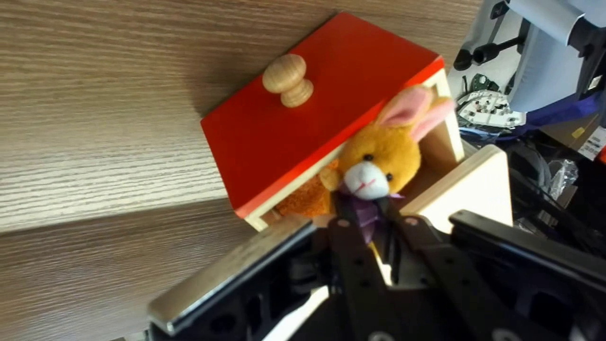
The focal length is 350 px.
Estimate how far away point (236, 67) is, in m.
0.22
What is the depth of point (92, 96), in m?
0.19
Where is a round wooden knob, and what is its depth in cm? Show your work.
Pixel: (285, 82)
Endpoints: (272, 62), (308, 97)
Size in pixels = √((308 - 272)² + (97 - 62)²) = 50 px
Real size ≈ 2.7 cm
Distance from the camera = focal length · real size / size in pixels = 350 · 2.7 / 50 = 18.9 cm
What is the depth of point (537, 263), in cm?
10.5
